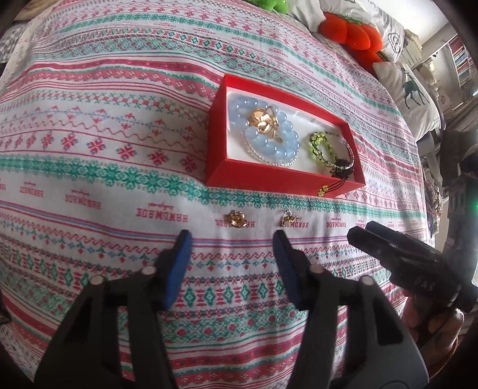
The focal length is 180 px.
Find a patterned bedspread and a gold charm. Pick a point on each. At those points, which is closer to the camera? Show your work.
Patterned bedspread: pixel (107, 96), depth: about 14.0 cm
Gold charm: pixel (236, 217), depth: about 17.3 cm
Comparison: 14.0 < 17.3
Closer to the camera: patterned bedspread
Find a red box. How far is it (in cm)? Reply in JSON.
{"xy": [224, 172], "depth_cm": 14.2}
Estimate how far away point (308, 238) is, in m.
0.20
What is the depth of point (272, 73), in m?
0.23
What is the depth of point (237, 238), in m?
0.17
